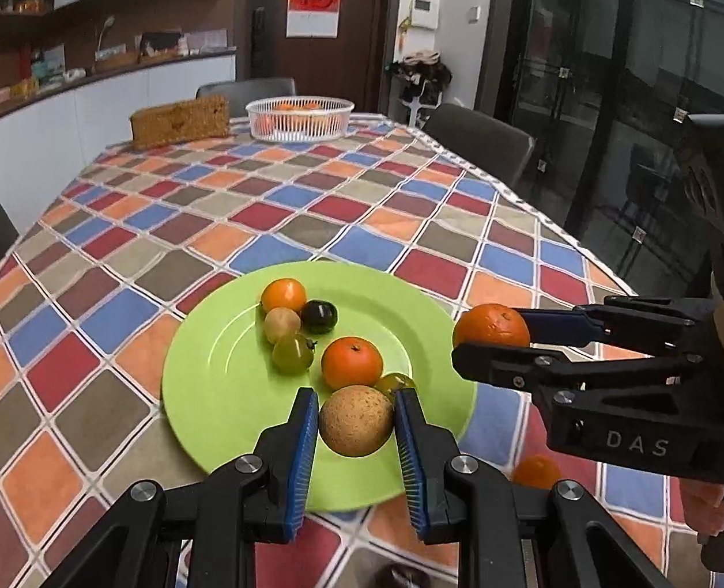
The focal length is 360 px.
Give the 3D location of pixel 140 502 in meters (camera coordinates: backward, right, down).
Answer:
(-0.060, -0.051, 0.048)

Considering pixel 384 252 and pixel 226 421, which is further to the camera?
pixel 384 252

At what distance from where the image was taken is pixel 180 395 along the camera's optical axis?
19.9cm

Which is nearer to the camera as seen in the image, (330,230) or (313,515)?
(313,515)

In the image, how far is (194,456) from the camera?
0.547 ft

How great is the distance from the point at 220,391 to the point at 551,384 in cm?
19.5

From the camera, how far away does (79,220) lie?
419mm

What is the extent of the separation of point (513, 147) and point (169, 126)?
76.8cm

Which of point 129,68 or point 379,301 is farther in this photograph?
point 129,68

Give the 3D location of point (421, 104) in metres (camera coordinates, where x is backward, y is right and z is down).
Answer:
(-1.907, 0.362, -1.149)

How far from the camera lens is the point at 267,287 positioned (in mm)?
271

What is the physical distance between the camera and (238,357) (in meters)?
0.244

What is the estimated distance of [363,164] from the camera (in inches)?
24.55

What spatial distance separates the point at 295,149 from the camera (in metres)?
0.676

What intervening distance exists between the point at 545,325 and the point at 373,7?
250.6 cm

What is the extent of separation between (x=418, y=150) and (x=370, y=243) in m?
0.460

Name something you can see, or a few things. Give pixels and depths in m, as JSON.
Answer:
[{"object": "green plate", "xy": [221, 395], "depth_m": 0.213}, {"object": "dark fruit", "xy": [401, 584], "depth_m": 0.125}, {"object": "white basket", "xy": [300, 117], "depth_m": 0.723}, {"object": "tan round fruit", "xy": [357, 420], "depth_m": 0.112}, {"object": "woven box", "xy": [179, 119], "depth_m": 0.695}]

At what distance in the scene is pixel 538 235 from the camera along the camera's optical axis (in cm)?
47.0
